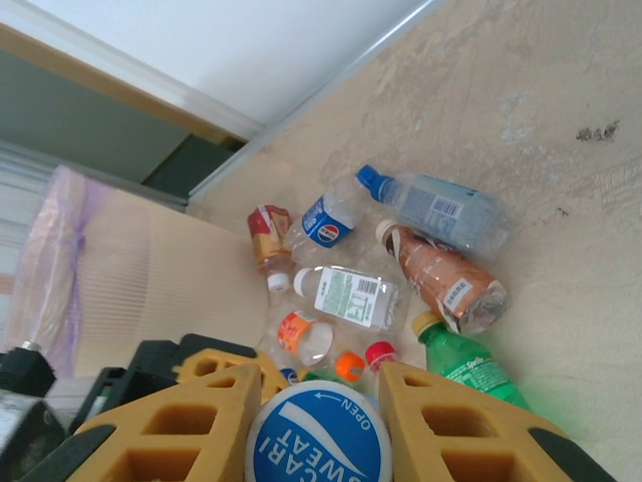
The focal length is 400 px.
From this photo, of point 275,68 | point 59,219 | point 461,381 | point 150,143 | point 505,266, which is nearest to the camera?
point 461,381

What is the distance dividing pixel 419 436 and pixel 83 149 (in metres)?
3.689

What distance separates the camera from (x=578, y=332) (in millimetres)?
320

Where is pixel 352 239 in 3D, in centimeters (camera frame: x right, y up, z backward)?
(4.5, -0.1, -52.7)

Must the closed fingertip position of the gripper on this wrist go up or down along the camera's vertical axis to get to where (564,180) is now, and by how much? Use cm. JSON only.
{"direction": "up", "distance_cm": 8.7}

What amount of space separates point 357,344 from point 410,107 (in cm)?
30.8

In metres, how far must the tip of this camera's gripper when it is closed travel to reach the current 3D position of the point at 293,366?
0.478

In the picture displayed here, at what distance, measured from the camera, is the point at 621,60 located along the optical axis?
1.129 ft

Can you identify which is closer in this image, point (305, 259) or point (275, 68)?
point (305, 259)

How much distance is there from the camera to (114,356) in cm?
46.4

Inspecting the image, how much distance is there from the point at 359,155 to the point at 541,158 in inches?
9.57

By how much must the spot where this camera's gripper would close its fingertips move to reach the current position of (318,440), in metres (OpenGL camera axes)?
(-0.001, -0.002, 0.023)

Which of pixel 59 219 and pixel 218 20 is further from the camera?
pixel 218 20

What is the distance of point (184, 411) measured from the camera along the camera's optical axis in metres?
0.072

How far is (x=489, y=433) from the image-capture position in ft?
0.210

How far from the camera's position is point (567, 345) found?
0.324 meters

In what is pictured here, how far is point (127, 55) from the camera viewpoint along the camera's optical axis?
26.70 inches

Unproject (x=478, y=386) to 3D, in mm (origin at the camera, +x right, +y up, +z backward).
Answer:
(128, -117, -312)

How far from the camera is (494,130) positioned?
16.42 inches

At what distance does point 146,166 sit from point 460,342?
355.6cm

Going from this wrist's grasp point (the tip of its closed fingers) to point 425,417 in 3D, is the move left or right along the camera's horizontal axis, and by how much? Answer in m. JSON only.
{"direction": "right", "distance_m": 0.019}

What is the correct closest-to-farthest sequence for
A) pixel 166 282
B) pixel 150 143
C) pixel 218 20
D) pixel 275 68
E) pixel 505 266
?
pixel 505 266 < pixel 166 282 < pixel 218 20 < pixel 275 68 < pixel 150 143

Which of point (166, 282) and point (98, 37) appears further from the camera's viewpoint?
point (98, 37)

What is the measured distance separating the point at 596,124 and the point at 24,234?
35.64 inches

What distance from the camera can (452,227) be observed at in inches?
14.37

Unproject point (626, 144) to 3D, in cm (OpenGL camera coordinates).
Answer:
(25.7, 7.9, -32.7)

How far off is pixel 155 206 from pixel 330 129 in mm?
287
